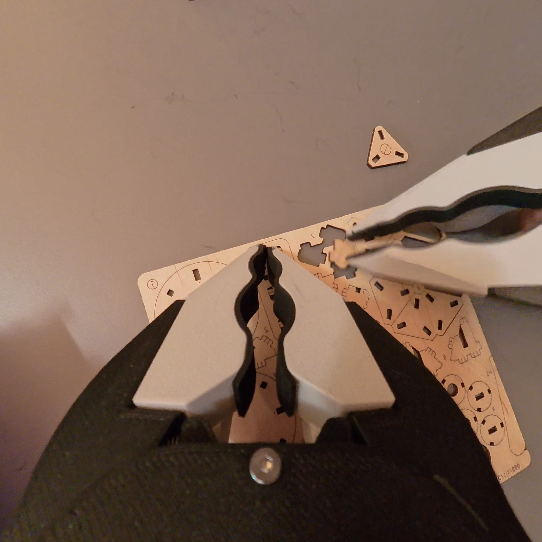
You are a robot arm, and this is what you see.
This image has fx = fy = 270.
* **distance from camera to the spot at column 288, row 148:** 17.0 centimetres.
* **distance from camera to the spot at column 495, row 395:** 16.8 centimetres.
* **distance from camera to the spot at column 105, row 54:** 15.8 centimetres.
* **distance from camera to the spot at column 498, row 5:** 22.2 centimetres.
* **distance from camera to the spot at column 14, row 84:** 14.5 centimetres.
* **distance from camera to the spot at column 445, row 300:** 17.2 centimetres.
